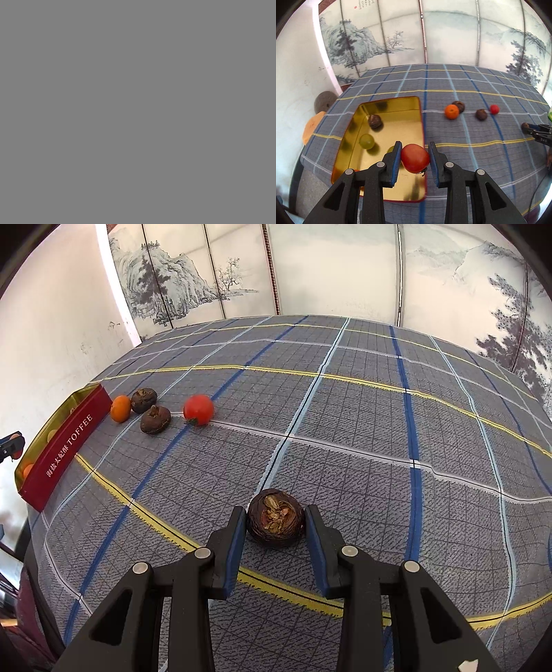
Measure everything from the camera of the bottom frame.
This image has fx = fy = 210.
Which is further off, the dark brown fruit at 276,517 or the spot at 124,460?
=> The spot at 124,460 is the farther one.
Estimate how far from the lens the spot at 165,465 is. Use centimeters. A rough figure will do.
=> 17 centimeters or so.
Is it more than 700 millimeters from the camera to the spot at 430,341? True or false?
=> False.
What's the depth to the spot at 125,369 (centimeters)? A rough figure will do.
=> 42 centimeters from the camera.
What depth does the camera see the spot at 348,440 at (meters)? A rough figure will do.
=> I'd say 0.16 meters.
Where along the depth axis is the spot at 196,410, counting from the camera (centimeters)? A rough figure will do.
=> That's 19 centimeters.
